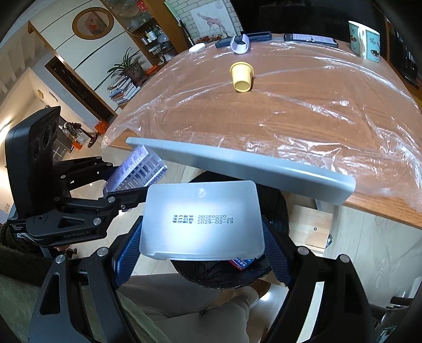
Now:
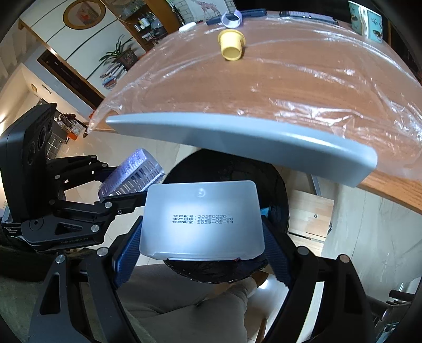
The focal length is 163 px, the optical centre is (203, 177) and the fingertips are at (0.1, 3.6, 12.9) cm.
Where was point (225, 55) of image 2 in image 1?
[236, 87]
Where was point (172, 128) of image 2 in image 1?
[192, 156]
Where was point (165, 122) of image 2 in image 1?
[185, 151]
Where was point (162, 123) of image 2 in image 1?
[183, 152]
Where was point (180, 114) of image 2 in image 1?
[198, 145]
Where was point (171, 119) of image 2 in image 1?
[191, 149]
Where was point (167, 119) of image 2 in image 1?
[186, 148]
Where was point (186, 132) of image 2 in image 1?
[205, 161]
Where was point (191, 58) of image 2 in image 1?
[205, 86]
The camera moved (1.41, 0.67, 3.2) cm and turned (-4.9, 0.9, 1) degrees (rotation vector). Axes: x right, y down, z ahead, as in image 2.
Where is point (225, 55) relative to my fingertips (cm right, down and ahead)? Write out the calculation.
Match in image 1: (236, 87)
Lens distortion: too large to triangulate
Estimated depth ≈ 15.7 cm
Right of the camera ≈ 2.7 cm
Down from the camera ≈ -15.1 cm
From the fingertips = (right, down, depth) - fingertips = (2.7, -15.1, 15.7) - (0.1, 3.6, 12.9) = (2.6, -18.7, 2.8) cm
Would closing now pinch that exact spot? no
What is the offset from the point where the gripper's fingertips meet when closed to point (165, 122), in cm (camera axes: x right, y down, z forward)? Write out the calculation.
Match in image 1: (185, 151)
Lens distortion: too large to triangulate
Estimated depth ≈ 13.1 cm
Right of the camera ≈ -3.3 cm
Down from the camera ≈ -4.7 cm
From the fingertips = (right, down, depth) - fingertips = (-3.3, -4.7, 13.1) - (0.1, 3.6, 12.9) = (-3.4, -8.3, 0.2) cm
Would closing now pinch that exact spot? no
